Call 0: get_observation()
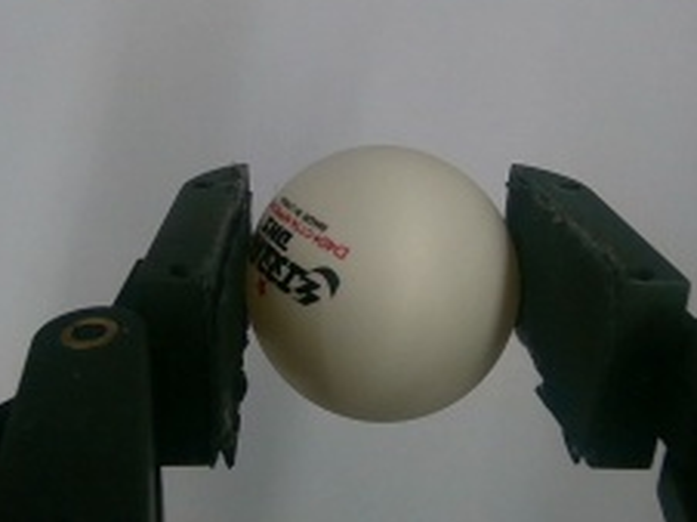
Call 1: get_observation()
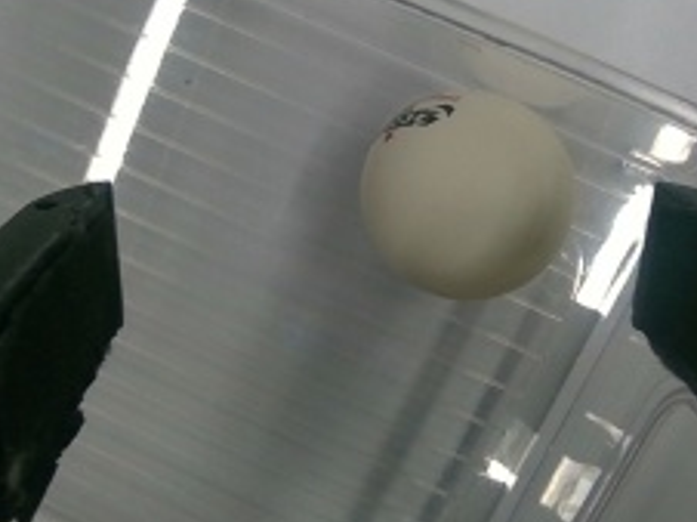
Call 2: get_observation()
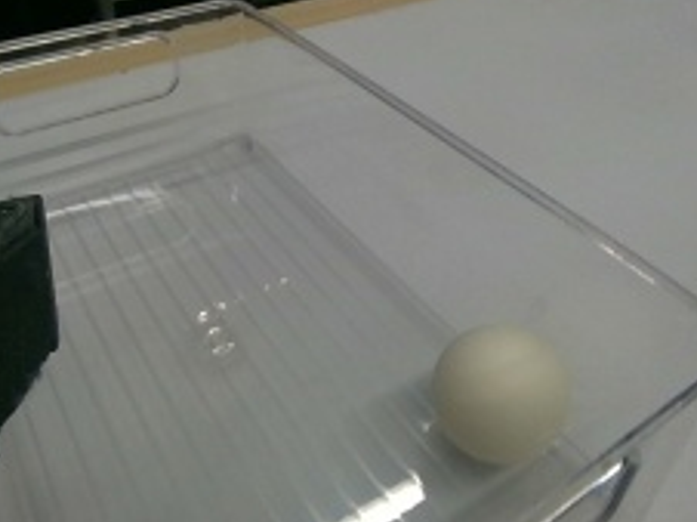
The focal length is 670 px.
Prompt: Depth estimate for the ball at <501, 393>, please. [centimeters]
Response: 18.8 centimeters

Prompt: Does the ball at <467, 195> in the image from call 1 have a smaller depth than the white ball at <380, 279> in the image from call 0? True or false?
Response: false

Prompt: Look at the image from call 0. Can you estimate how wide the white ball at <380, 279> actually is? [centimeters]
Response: 3.3 centimeters

